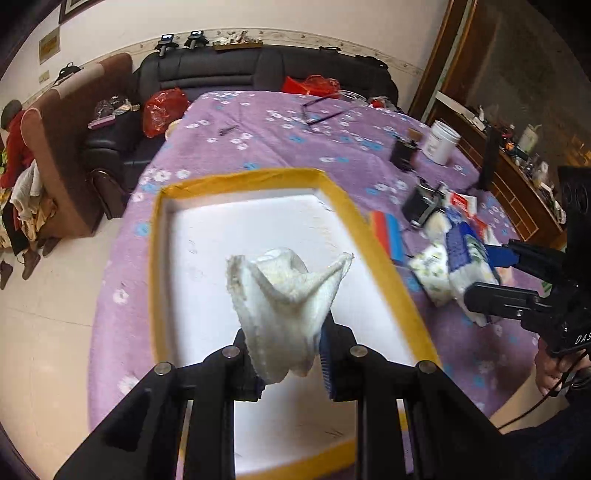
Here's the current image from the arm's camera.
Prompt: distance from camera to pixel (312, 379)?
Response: Roughly 186 millimetres.

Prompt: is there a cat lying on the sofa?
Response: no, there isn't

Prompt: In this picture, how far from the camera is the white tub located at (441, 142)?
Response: I'd estimate 464 millimetres.

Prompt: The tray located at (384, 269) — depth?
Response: About 238 millimetres from the camera.

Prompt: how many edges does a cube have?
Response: twelve

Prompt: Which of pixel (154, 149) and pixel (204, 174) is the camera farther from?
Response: pixel (154, 149)

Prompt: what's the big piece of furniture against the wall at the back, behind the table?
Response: a black sofa

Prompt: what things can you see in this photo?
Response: there's a crumpled white cloth, a yellow-edged white board, a purple flowered tablecloth, black robot arms, a dark sofa, red plastic bags and a white tub.

